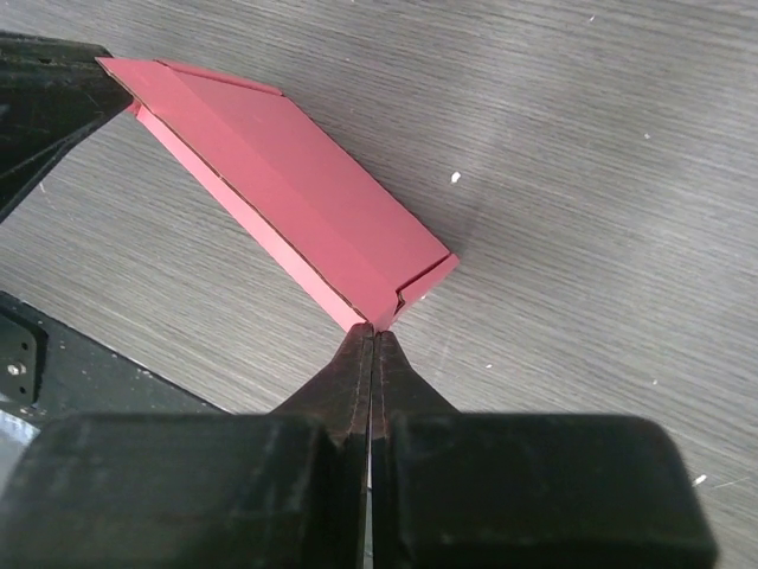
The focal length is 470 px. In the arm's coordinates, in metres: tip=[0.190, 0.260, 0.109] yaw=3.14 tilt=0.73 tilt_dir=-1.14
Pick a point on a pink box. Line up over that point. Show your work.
Pink box: pixel (353, 248)
Where the gripper would land: (440, 281)
Offset right in the image ~ -0.013 m
Offset up in the image ~ 0.027 m
Image right, in the arm's axes = (cos(yaw), sin(yaw)) = (cos(3.14), sin(3.14)) = (-1.000, 0.002)
Image up, in the arm's axes = (-sin(yaw), cos(yaw)) = (-0.002, -1.000)
Move = offset right * image right + offset up * image up = -0.013 * (-1.000, 0.002) + 0.027 * (-0.002, -1.000) = (0.013, -0.027) m
Target = tip + move = (0.190, 0.260) + (0.013, -0.027) = (0.203, 0.233) m
Distance to move = sqrt(0.013**2 + (-0.027)**2) = 0.030 m
Lined up before the move (within 0.02 m)? 0.030 >= 0.02, so no
